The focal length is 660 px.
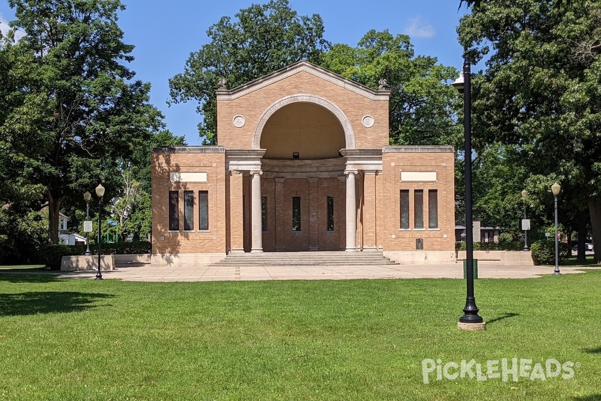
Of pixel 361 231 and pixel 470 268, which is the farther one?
pixel 361 231

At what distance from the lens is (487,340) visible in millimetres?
10727

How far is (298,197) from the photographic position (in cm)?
4450

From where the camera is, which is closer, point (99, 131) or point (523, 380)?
point (523, 380)

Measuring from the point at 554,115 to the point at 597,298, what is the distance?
1859 centimetres

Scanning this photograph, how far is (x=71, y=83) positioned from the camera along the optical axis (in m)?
37.2

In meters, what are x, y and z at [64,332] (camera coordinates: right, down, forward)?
(-4.19, 2.35, 11.70)

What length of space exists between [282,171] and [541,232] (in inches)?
1268

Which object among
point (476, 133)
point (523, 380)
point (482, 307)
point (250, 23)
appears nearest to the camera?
point (523, 380)

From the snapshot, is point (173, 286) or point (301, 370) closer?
point (301, 370)

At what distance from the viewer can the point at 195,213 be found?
38.0 metres

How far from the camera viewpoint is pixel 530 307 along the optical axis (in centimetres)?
1516

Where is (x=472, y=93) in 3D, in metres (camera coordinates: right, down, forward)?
(9.65, -5.97, 36.91)

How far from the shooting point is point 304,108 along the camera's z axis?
42406mm

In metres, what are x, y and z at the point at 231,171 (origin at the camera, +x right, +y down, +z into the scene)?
(-4.05, -1.68, 38.41)

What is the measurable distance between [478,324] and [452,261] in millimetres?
27146

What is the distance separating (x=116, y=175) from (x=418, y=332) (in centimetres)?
5655

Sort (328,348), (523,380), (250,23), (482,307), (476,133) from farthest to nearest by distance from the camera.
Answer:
1. (250,23)
2. (476,133)
3. (482,307)
4. (328,348)
5. (523,380)

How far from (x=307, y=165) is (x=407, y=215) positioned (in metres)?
8.67

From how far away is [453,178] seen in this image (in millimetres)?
38719

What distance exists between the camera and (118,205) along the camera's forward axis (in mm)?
68938

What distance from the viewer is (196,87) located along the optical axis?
181ft

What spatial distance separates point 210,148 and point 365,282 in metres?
18.0
